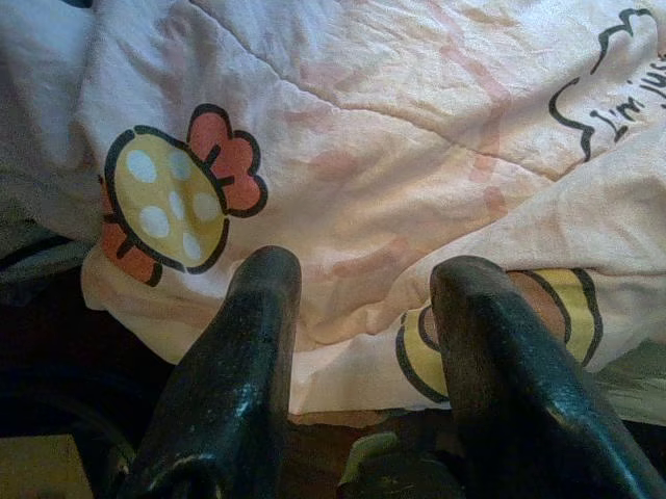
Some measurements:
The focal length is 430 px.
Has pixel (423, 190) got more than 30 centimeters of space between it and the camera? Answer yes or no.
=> No.
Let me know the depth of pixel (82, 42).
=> About 21.5 centimeters.
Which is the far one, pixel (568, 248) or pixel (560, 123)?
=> Pixel (560, 123).
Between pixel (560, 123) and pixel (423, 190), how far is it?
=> About 7.4 centimeters.
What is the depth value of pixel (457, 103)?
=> About 19.2 centimeters.
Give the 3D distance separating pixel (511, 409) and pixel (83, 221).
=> About 25.1 centimeters.
